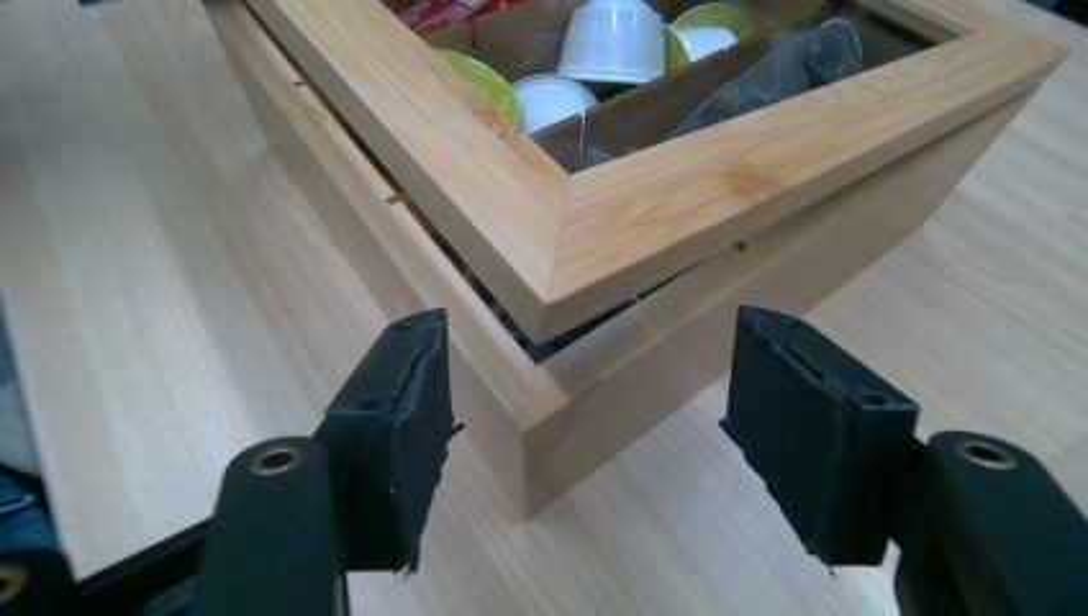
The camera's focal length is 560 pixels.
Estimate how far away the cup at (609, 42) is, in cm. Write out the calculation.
Actual size ≈ 4.0 cm
Endpoints: (565, 42), (663, 42)
Size in the image = 663 - 565 = 98 px
Distance = focal length · actual size / size in the image = 560 · 4.0 / 98 = 22.9 cm
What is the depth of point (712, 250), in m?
0.13
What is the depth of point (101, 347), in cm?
21.5
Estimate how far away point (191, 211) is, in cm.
25.6
